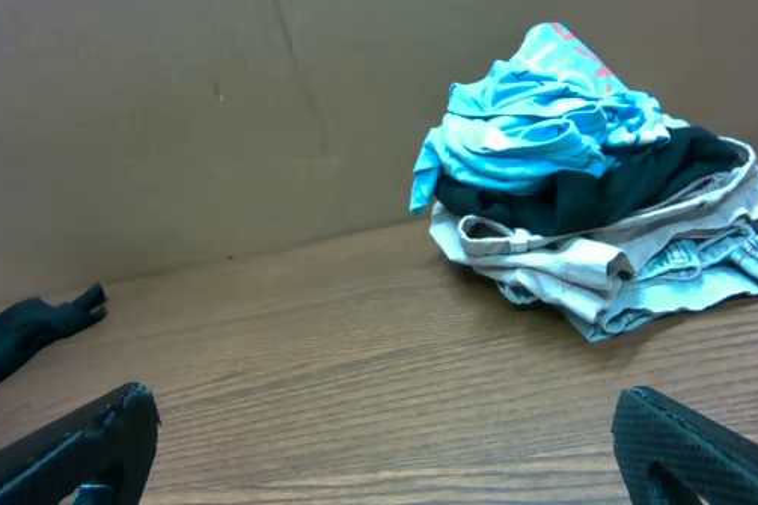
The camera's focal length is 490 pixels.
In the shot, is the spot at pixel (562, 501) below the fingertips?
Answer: yes
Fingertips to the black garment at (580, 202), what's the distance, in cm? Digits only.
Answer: 28.8
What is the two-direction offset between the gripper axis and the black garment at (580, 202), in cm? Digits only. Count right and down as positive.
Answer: (13.6, 5.2)
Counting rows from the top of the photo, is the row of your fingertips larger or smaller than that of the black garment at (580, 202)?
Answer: larger
